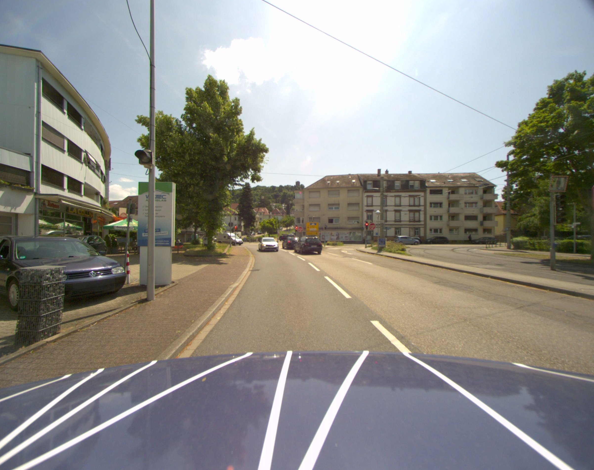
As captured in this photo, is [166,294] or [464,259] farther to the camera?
[464,259]

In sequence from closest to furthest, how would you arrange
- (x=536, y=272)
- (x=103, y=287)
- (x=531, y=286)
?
(x=103, y=287) → (x=531, y=286) → (x=536, y=272)

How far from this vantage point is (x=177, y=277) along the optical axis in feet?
29.0

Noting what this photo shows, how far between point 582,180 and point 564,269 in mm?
6437

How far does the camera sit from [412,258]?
15.5 meters

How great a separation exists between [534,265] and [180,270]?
1981cm

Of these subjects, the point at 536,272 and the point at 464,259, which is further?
the point at 464,259

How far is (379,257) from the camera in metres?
17.2

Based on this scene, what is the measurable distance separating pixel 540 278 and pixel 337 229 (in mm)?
39636

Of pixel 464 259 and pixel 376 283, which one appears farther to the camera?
pixel 464 259

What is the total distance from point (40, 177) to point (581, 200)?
33391 mm

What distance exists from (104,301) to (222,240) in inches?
1389

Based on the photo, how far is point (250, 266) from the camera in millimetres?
12623

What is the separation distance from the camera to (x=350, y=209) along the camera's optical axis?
163ft

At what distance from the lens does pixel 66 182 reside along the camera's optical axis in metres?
15.5

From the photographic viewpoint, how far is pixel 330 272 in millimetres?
10128

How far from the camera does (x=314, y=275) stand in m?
9.41

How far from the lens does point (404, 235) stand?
48884 millimetres

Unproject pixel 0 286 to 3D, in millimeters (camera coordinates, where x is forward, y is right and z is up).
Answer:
(4153, -5726, -994)

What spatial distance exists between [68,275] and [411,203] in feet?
177

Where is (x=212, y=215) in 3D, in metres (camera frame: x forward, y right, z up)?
(17.75, -6.78, 1.55)

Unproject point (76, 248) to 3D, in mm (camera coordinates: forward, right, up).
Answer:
(5662, -5714, -341)

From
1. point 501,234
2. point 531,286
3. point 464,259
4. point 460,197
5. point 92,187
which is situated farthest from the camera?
point 501,234
